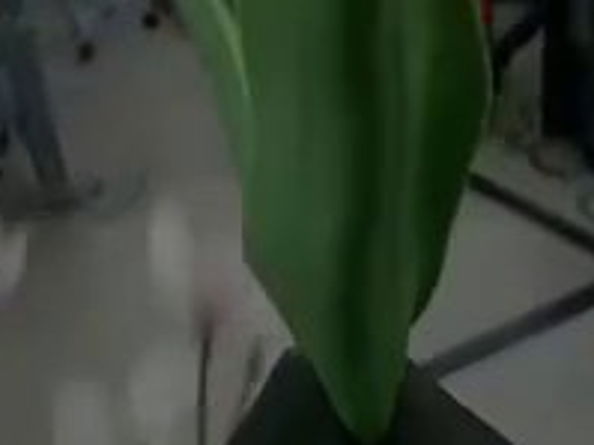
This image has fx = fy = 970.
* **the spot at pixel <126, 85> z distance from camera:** 3.50 m
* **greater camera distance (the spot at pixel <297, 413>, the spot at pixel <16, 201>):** the spot at pixel <16, 201>
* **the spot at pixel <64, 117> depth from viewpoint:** 3.27 m
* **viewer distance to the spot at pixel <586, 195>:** 2.52 m
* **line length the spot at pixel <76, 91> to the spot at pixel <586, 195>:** 1.87 m
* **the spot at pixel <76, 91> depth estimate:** 3.49 m
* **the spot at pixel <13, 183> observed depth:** 2.86 m
